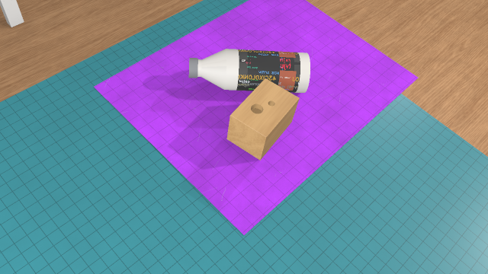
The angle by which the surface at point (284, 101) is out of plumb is 90°.
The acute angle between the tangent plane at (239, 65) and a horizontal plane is 32°.
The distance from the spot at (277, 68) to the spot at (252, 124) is 11.3cm.
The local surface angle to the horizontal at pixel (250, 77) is 62°.
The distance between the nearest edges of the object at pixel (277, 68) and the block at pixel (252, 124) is 0.7cm.
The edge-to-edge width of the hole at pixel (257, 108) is 1.7cm.
